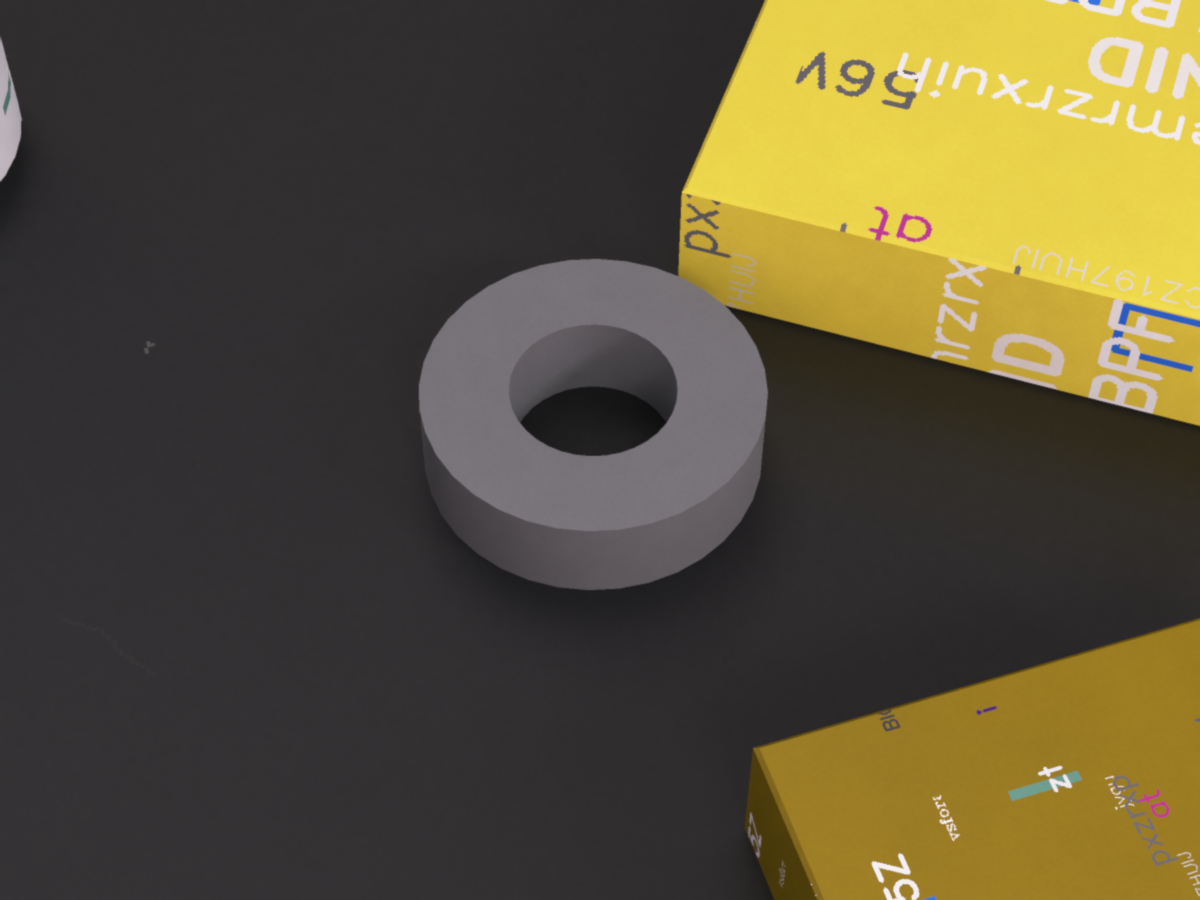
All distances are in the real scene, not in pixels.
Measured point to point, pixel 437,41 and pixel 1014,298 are 15.4 cm apart.
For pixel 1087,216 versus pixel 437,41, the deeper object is pixel 437,41.
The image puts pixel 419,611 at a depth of 44.0 cm.
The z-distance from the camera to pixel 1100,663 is 39.9 cm.
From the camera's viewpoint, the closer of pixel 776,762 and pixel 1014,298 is pixel 776,762.
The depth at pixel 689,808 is 41.5 cm.
